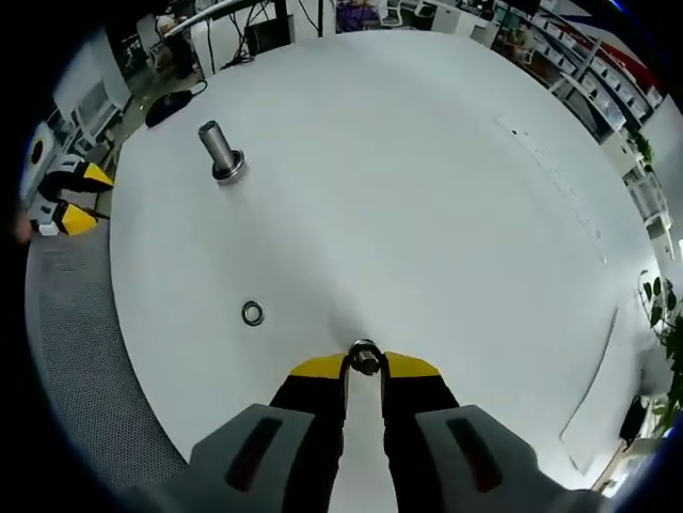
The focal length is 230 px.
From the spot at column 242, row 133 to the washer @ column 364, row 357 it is 270 millimetres.
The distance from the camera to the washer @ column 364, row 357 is 121 millimetres.
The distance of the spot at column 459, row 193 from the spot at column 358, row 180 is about 101 millimetres.
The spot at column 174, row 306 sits 152 millimetres from the camera.
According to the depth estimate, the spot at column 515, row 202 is 204 millimetres from the camera.
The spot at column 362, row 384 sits 143 millimetres from the camera.
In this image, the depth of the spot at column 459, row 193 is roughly 201 millimetres.
